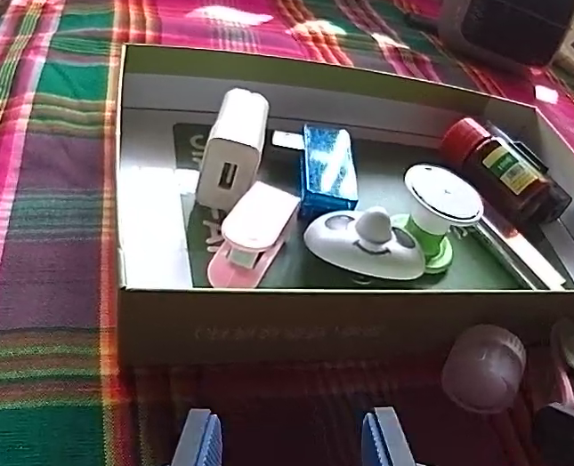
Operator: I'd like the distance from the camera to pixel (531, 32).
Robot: Depth: 16.9 inches.
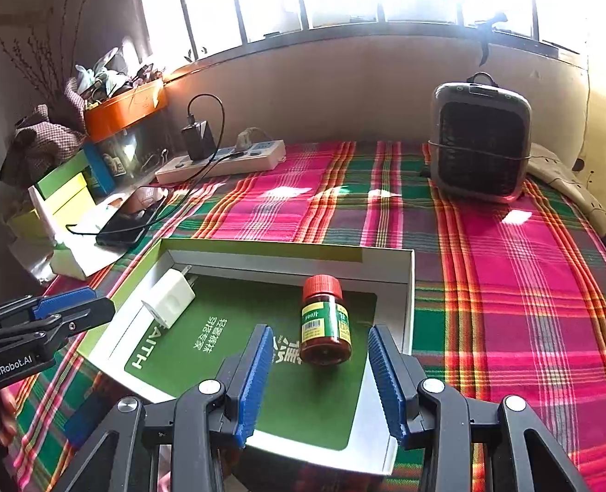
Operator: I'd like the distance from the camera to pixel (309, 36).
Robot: Depth: 16.6 inches.
